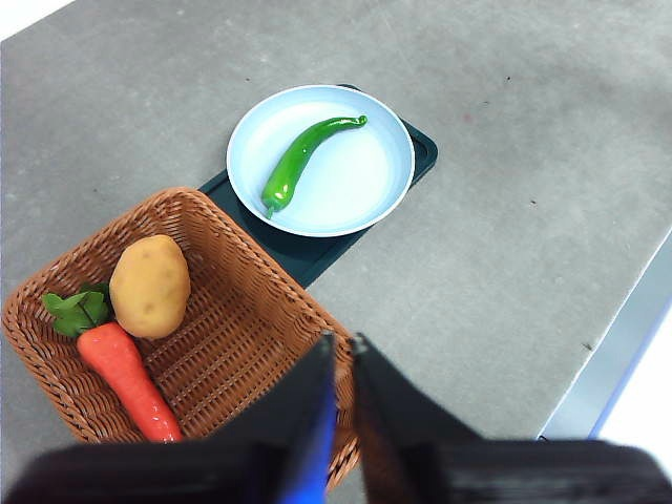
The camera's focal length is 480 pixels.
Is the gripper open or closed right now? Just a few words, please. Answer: Closed, or very nearly so.
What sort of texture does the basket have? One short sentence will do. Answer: It has a woven, wicker-like texture.
Is the separation between the plate at (362,183) and the camera under 33 cm? Answer: no
The carrot at (126,373) further away than point (322,340)? Answer: yes
Checking: how far is the carrot at (126,373) from point (322,340) (cm)? Answer: about 32.1 cm
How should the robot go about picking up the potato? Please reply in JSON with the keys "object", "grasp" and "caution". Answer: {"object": "potato", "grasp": "open the fingers wide and close them gently across its narrower sides from above", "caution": "avoid bumping the basket rim or the carrot beside it"}
